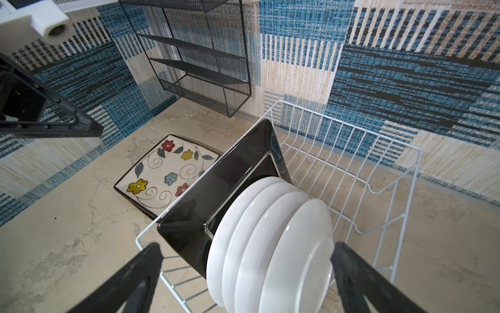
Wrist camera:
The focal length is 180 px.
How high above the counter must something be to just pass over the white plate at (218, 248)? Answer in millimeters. 193mm.
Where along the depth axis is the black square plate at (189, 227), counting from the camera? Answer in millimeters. 203mm.
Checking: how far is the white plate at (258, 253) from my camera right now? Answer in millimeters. 192mm.
